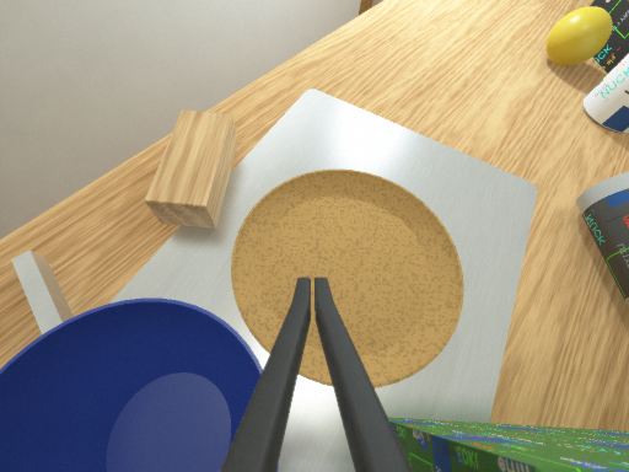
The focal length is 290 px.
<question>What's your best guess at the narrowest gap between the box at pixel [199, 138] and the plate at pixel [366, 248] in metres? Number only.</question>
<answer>0.025</answer>
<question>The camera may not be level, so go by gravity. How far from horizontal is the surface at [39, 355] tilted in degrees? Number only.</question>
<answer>84</answer>
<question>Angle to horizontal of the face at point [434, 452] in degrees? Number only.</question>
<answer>90</answer>
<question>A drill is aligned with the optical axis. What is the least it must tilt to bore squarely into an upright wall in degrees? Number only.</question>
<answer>62</answer>
